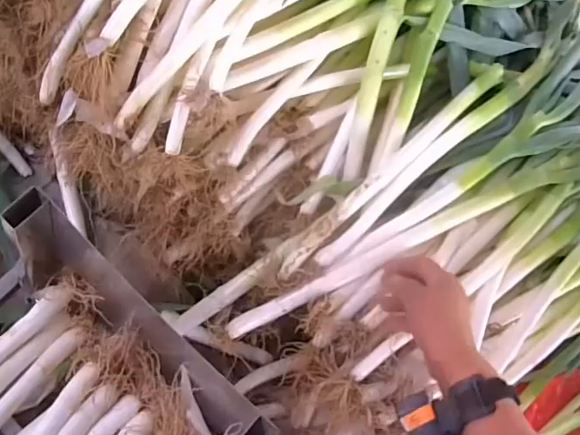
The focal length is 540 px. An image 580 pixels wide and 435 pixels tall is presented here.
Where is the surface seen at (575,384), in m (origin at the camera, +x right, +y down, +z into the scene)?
(0.515, 0.285, 0.833)

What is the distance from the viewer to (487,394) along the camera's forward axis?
0.386 m

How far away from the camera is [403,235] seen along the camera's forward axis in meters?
0.656

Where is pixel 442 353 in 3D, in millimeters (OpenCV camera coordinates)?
(130, 114, 431)

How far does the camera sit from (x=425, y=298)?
0.479 metres

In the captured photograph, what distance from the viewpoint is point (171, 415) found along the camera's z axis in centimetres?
46.8

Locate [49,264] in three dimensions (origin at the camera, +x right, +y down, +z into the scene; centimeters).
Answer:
(-25.0, 3.7, 51.8)

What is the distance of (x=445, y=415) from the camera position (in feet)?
1.332

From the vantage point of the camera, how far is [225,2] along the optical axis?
0.545 meters

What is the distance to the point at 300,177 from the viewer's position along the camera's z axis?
68.2cm

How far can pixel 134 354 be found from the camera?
0.471 m

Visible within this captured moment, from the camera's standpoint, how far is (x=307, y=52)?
0.633 metres
